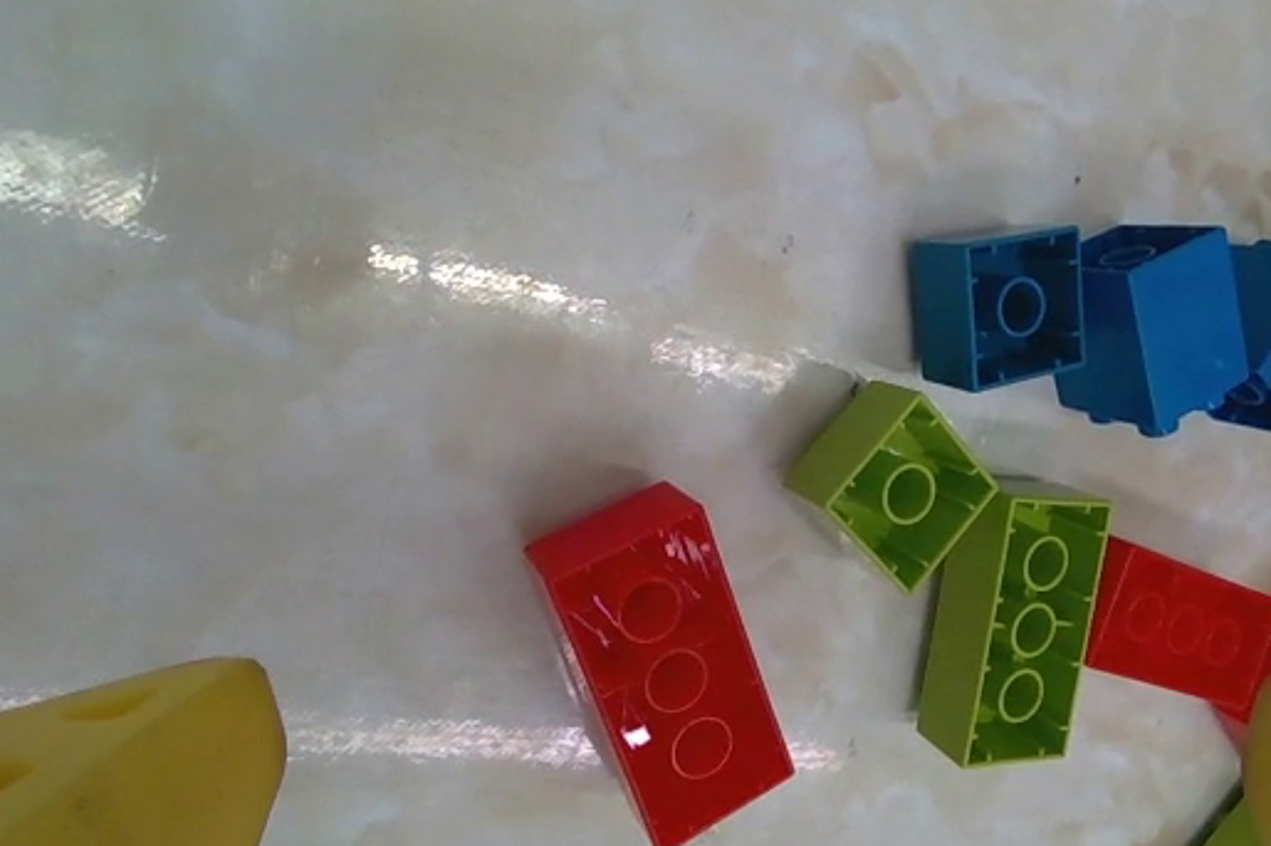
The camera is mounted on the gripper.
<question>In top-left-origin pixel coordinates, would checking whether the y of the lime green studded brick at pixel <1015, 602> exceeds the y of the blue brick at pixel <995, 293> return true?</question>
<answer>Yes</answer>
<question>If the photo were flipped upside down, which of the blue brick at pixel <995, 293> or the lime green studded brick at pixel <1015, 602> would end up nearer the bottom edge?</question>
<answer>The blue brick</answer>
